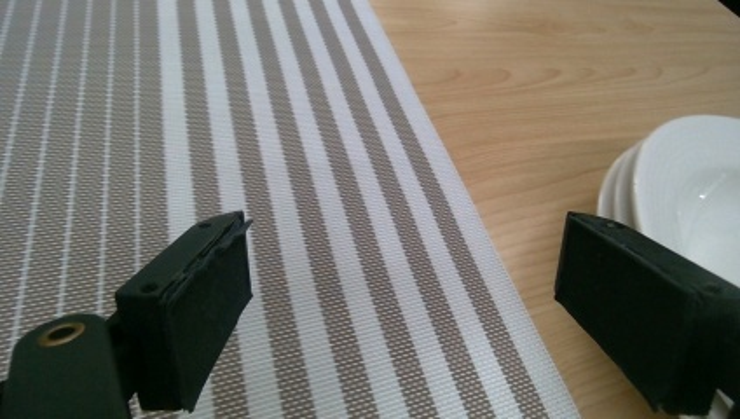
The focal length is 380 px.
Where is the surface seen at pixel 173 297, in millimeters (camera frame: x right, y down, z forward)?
(-33, 15, 64)

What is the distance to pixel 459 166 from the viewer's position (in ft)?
0.73

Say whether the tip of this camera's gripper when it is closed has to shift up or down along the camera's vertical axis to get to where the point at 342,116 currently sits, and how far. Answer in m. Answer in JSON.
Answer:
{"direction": "up", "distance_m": 0.063}

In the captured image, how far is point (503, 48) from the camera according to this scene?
30.2 cm

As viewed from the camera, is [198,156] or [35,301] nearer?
[35,301]

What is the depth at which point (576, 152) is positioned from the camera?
9.89 inches

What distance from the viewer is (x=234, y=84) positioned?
0.22m

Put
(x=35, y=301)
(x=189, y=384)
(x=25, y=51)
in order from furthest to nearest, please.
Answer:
(x=25, y=51)
(x=35, y=301)
(x=189, y=384)

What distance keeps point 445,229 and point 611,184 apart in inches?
3.24

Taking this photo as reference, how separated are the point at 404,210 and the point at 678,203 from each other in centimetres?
12.7

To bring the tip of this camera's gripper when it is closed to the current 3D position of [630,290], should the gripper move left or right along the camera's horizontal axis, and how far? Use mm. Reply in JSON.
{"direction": "right", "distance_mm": 42}

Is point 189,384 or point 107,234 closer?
point 189,384

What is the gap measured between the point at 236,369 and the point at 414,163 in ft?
0.45

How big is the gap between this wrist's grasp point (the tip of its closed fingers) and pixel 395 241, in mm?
71

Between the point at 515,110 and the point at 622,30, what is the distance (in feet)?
0.68

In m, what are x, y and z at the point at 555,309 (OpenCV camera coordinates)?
(0.090, 0.049, 0.183)

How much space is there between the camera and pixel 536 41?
0.32 metres

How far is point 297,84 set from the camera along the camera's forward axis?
0.23 m

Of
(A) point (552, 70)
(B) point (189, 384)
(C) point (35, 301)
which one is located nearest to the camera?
(B) point (189, 384)

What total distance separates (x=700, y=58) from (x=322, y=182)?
1.339 ft

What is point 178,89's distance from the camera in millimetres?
208

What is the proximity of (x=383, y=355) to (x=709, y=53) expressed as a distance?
0.45m

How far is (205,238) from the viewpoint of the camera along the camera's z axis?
0.266 feet

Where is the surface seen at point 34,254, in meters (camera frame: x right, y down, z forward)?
(-0.132, 0.017, 0.148)

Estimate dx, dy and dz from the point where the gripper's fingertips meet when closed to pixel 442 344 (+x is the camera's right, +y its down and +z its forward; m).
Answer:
(0.021, 0.050, 0.048)

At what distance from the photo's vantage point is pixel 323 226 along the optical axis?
181mm

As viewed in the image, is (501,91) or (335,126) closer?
(335,126)
